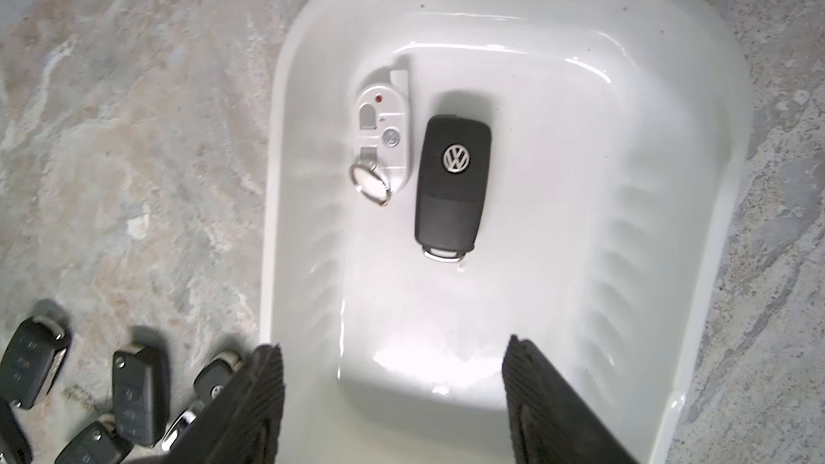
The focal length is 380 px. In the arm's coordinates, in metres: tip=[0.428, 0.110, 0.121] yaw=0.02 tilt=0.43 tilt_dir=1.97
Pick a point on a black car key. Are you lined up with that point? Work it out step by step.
Black car key: pixel (452, 185)
Going straight down, the gripper lands at: (426, 282)
Gap right in the image ≈ 0.014 m
Gap up in the image ≈ 0.050 m
Image right, in the arm's axes = (cos(yaw), sin(yaw)) = (cos(0.02), sin(0.02)) = (1.000, 0.020)
Image up, in the arm's axes = (-sin(yaw), cos(yaw)) = (-0.020, 1.000)
Move = gap right × image right + gap up × image up = 0.014 × (1.000, 0.020) + 0.050 × (-0.020, 1.000) = (0.013, 0.050) m
New position = tip + move = (0.428, 0.110) + (0.013, 0.050) = (0.441, 0.160) m
Length of the move = √(0.013² + 0.050²) = 0.052 m
Lined up (within 0.02 m)? 0.052 ≥ 0.02, so no
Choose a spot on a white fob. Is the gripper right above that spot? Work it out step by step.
White fob: pixel (383, 137)
Going straight down, the gripper lands at: (426, 282)
Gap right in the image ≈ -0.023 m
Gap up in the image ≈ 0.072 m
Image right, in the arm's axes = (cos(yaw), sin(yaw)) = (cos(0.02), sin(0.02)) = (1.000, 0.020)
Image up, in the arm's axes = (-sin(yaw), cos(yaw)) = (-0.020, 1.000)
Move = gap right × image right + gap up × image up = -0.023 × (1.000, 0.020) + 0.072 × (-0.020, 1.000) = (-0.024, 0.072) m
New position = tip + move = (0.428, 0.110) + (-0.024, 0.072) = (0.404, 0.182) m
Length of the move = √((-0.024)² + 0.072²) = 0.076 m
Lined up (within 0.02 m)? 0.076 ≥ 0.02, so no
